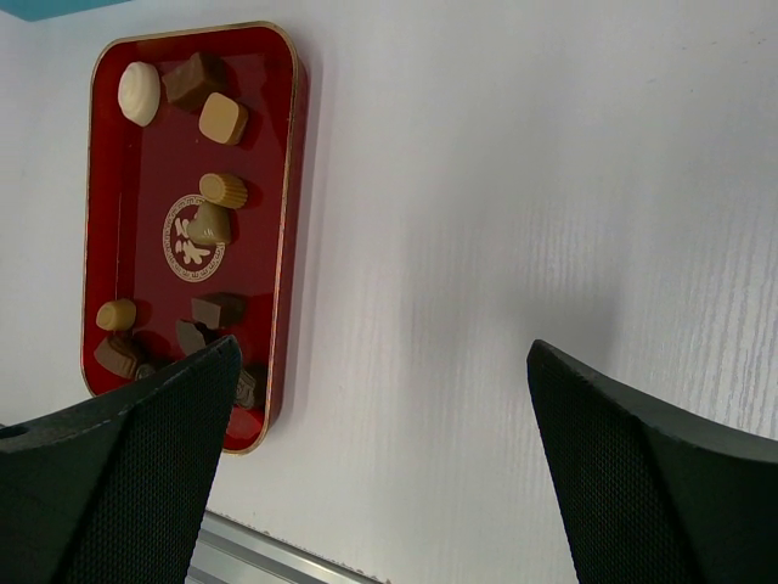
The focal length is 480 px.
Query: Cropping away the half of the image without the red tray at (147, 169), which half would be kept, left or right?
Result: Left.
Query: If a spotlight crossed the photo starting at the right edge, would it light the dark chocolate at (198, 78) before or after lighting the centre?
Result: After.
Query: Would panning the wrist camera slightly right bring the red tray at (147, 169) nearer the image centre?
Result: No.
